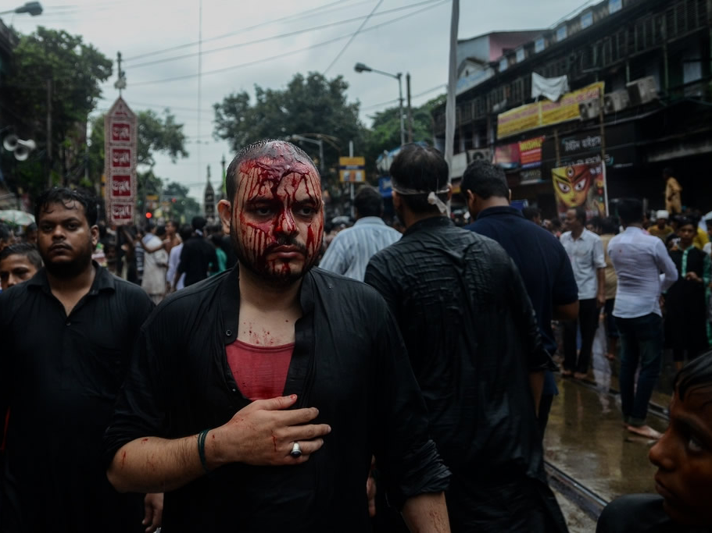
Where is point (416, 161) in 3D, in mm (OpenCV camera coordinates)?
(272, -474, 3153)

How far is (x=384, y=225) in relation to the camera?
199 inches

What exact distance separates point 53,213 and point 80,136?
159ft

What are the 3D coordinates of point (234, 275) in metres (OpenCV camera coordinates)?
(-0.32, 0.02, 1.87)

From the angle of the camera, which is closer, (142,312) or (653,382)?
(142,312)

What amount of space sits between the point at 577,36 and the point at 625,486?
2531cm

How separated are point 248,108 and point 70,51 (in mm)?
25806

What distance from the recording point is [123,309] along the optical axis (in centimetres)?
313

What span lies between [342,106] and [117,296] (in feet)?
171

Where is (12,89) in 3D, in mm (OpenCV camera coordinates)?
(-16738, -8655, 34065)

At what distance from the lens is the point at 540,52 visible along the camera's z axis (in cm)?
2966

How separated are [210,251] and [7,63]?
30182 mm

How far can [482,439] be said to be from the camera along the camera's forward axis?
267cm

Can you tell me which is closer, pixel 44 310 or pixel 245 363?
pixel 245 363

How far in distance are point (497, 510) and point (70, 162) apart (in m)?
43.1

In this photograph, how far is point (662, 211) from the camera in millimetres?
11590

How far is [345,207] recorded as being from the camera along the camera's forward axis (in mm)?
44128

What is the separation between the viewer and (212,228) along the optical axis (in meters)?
13.9

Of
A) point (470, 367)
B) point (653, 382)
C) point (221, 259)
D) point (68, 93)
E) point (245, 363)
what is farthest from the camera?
point (68, 93)

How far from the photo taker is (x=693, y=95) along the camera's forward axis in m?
20.1

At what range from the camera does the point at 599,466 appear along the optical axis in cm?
537

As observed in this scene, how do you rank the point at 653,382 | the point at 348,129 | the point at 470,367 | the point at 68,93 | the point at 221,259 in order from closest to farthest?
the point at 470,367
the point at 653,382
the point at 221,259
the point at 68,93
the point at 348,129

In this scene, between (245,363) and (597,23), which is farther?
(597,23)
